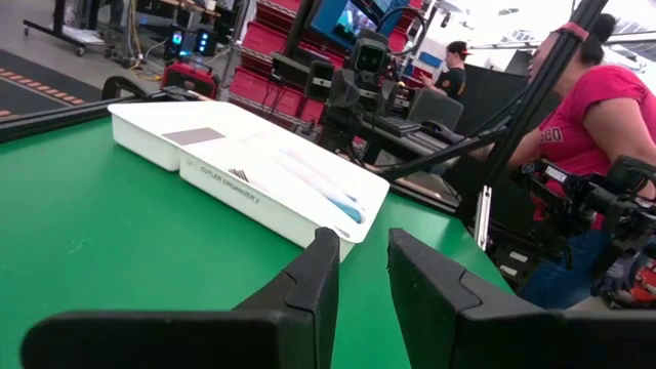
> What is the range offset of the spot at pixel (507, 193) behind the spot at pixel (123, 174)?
61.2 cm
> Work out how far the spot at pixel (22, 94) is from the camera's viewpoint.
204.6 cm
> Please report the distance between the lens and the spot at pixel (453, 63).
316.0 cm
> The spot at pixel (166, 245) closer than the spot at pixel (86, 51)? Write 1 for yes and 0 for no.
1
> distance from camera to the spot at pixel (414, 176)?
84.5 cm
